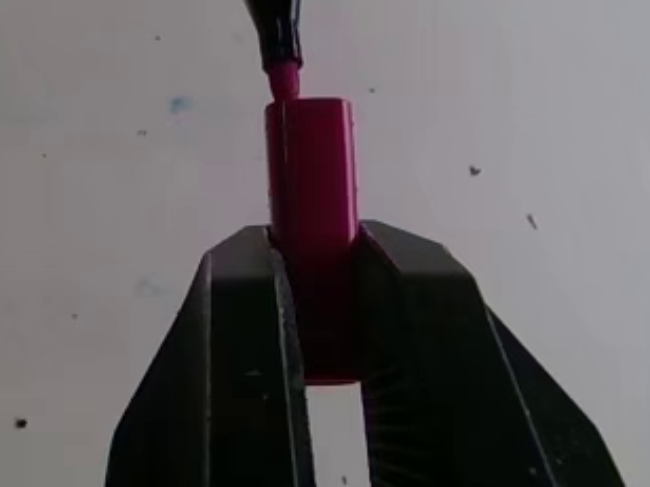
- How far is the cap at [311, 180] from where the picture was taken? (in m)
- 0.097m.
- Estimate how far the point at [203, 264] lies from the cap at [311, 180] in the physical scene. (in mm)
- 17mm.
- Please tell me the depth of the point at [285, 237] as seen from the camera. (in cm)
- 9.7cm.
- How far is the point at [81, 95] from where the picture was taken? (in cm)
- 16.6cm.
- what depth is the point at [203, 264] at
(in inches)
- 3.5in.
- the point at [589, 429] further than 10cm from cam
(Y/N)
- N.
